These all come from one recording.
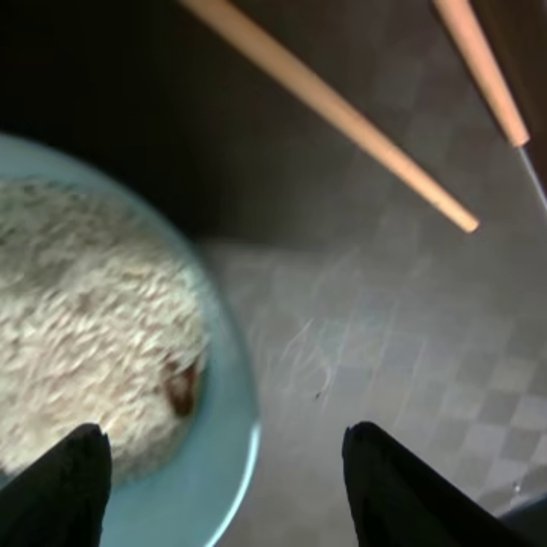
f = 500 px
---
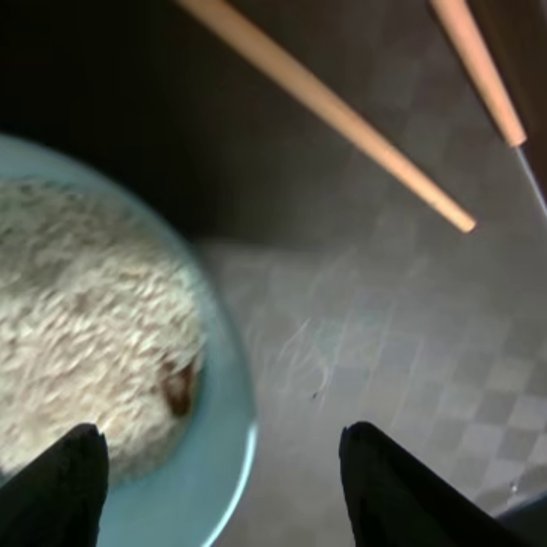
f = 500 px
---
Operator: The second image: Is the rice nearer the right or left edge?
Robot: Left.
